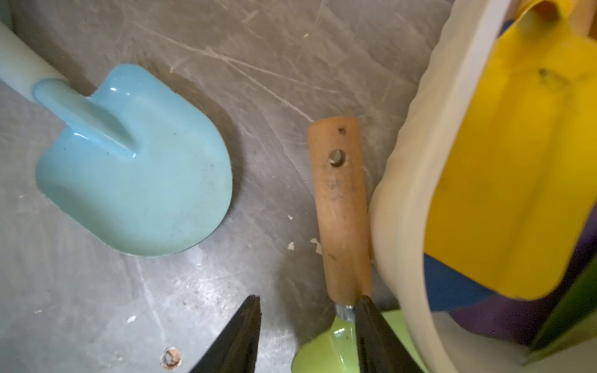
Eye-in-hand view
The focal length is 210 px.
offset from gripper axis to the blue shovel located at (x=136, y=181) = left by 9.0 cm, up by 4.1 cm
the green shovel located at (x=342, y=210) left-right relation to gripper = right
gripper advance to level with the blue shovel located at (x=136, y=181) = 3.7 cm
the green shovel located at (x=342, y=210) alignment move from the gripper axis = right by 1.5 cm, up by 4.0 cm
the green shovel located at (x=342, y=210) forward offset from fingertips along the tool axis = 1.4 cm
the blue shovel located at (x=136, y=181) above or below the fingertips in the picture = above
